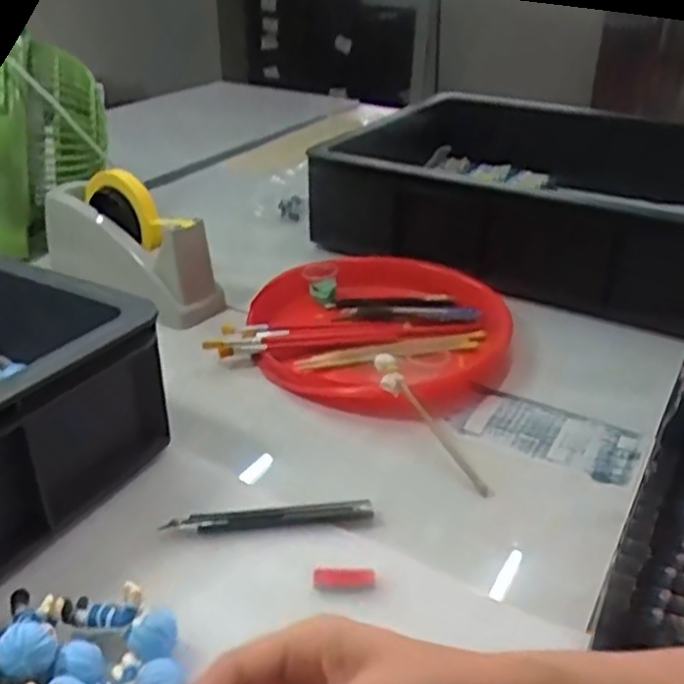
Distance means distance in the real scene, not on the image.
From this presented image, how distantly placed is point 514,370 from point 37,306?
0.423 metres

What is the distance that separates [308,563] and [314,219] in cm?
54.8

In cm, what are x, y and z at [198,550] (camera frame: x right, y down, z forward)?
(-9.1, 13.2, 46.2)

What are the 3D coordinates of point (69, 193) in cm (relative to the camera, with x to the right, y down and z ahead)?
(-30.3, -16.5, 80.7)

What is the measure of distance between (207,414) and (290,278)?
0.219 meters

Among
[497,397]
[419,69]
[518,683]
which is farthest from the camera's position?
[419,69]

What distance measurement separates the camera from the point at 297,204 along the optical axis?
1.010 meters

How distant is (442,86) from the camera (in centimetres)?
145.0

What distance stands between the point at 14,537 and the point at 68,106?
0.579 metres

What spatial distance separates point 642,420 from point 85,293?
457 mm

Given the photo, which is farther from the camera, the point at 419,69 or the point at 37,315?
the point at 419,69

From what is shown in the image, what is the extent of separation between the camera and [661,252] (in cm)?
76.4

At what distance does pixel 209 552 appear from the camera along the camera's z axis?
46.2 cm

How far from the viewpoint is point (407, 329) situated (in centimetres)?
71.5

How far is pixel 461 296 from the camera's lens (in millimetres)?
756

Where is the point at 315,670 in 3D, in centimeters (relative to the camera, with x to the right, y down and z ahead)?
(-1.0, 12.7, 28.0)

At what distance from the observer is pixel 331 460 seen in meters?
0.545

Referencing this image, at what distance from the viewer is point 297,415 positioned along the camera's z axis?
60.3 cm

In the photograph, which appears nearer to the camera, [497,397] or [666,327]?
[497,397]

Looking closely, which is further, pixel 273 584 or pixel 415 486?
pixel 415 486

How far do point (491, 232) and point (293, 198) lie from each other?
304mm

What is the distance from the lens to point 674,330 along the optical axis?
740 mm

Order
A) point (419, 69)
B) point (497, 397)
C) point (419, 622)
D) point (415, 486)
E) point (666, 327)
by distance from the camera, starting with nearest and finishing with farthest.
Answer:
point (419, 622) < point (415, 486) < point (497, 397) < point (666, 327) < point (419, 69)
